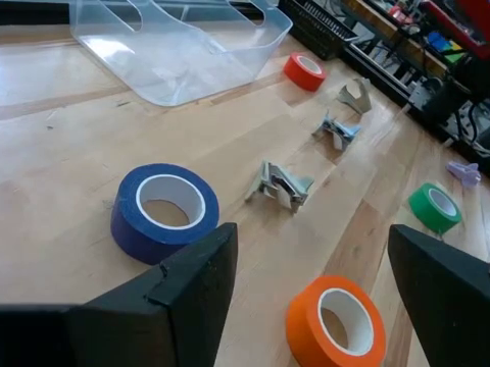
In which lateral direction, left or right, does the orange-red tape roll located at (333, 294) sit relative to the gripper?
right

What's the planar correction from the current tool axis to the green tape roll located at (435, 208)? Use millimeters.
right: 169, down: 103

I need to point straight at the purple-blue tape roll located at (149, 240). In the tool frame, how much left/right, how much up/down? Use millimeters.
left: 85, down: 36

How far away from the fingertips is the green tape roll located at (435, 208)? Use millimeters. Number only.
329

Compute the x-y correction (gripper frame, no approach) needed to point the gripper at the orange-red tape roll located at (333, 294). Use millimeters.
right: 23, down: 92

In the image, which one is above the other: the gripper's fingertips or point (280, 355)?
the gripper's fingertips

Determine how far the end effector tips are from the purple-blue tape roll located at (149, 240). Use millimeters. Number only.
113

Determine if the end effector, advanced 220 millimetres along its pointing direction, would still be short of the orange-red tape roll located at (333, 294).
no

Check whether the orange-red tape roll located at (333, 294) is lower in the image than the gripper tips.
yes

